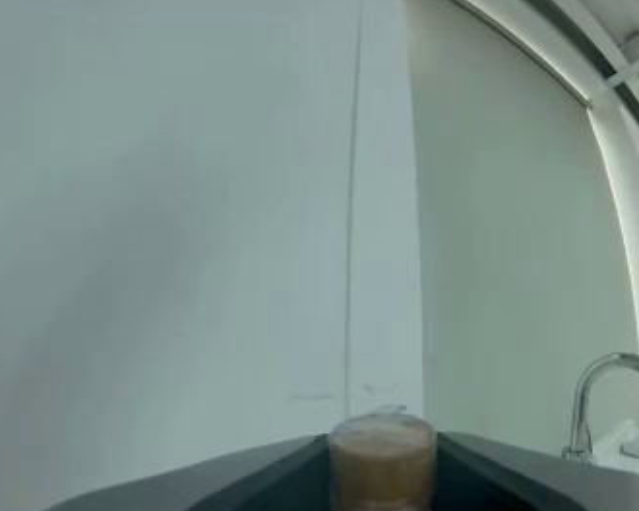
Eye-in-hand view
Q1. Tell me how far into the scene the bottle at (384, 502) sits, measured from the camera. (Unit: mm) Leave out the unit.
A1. 72

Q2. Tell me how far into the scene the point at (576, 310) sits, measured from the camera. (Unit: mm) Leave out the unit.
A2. 679

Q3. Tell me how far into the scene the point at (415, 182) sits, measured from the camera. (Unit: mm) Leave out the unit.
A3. 382

